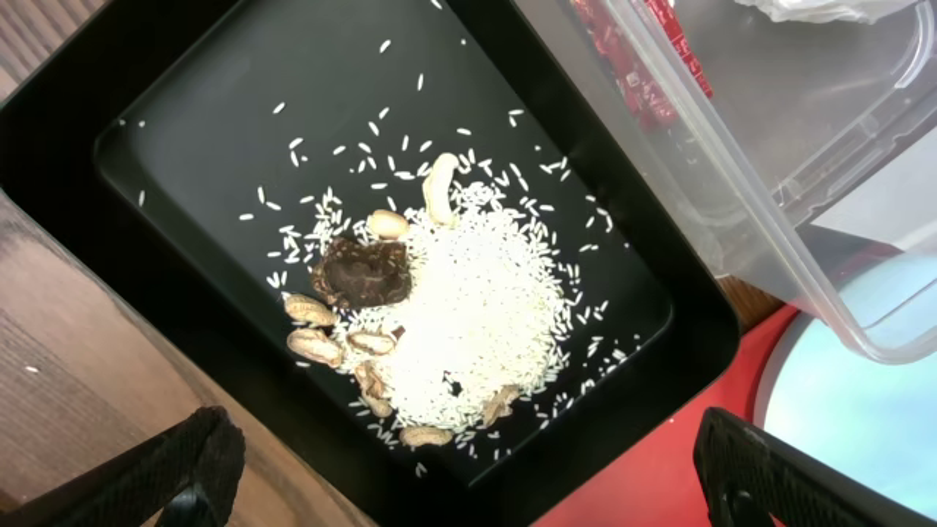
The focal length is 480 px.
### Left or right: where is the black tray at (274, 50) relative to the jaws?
Pretty sure it's left.

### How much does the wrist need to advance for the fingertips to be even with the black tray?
The black tray: 151 mm.

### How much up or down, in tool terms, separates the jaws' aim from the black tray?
You need 66 mm up.

